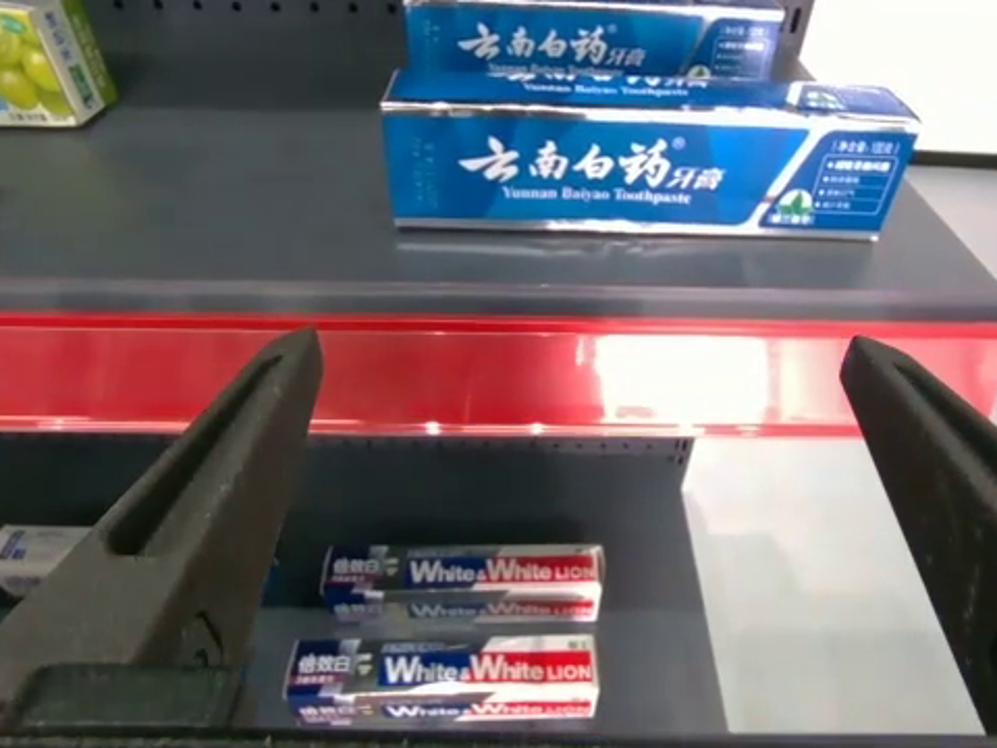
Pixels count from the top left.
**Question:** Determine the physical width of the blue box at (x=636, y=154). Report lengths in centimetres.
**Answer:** 5.2 cm or so.

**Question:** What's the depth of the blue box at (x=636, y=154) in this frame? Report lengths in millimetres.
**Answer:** I'd say 230 mm.

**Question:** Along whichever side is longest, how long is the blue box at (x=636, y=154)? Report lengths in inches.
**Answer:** Around 7.1 in long.

